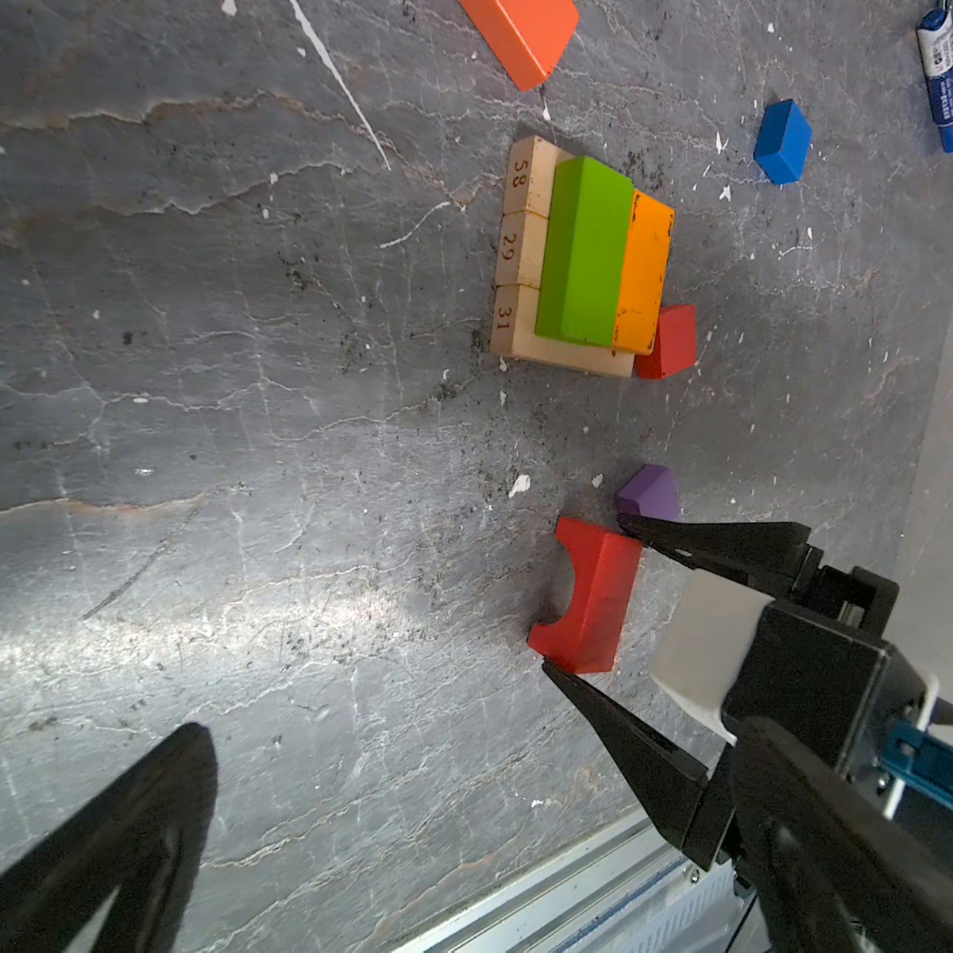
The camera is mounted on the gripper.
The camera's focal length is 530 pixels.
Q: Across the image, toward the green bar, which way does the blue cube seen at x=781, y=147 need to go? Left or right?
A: left
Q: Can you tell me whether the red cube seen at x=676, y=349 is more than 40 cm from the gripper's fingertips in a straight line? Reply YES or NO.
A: NO
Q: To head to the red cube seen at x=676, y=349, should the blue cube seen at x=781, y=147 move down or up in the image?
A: down
